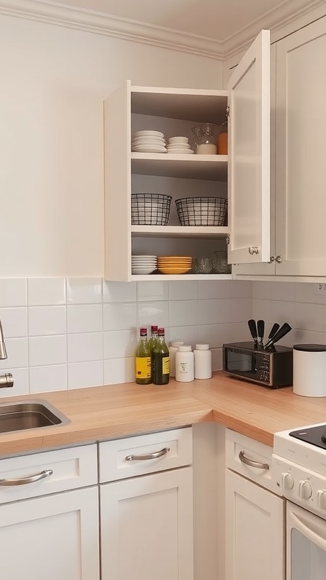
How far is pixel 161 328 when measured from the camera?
7.76 feet

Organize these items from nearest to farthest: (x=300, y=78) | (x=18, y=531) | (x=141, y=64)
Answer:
1. (x=18, y=531)
2. (x=300, y=78)
3. (x=141, y=64)

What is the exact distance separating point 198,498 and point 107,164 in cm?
136

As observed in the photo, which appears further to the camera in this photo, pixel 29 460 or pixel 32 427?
pixel 32 427

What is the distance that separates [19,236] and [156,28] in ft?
3.49

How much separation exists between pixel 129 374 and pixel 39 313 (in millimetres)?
485

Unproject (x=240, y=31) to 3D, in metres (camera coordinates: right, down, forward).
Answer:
(0.33, -1.10, 2.32)

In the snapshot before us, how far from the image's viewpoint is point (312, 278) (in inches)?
73.5

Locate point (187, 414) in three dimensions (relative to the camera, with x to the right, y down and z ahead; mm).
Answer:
(82, 421, 1795)

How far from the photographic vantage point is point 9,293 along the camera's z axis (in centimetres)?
210

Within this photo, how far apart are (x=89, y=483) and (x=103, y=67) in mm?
1659

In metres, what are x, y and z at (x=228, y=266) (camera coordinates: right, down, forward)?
(0.28, -0.10, 2.32)

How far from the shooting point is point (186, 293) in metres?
2.50

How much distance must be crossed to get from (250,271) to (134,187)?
0.64m

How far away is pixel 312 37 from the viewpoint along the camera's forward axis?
188 centimetres

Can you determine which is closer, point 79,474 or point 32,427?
point 79,474

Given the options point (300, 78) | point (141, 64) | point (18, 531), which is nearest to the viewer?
point (18, 531)

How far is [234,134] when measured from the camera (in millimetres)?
2058

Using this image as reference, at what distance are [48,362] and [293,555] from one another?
3.85 feet

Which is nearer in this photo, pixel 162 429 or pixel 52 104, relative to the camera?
pixel 162 429

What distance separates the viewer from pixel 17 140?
212 cm

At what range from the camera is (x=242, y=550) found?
1741 mm

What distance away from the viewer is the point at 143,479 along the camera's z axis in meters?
1.75
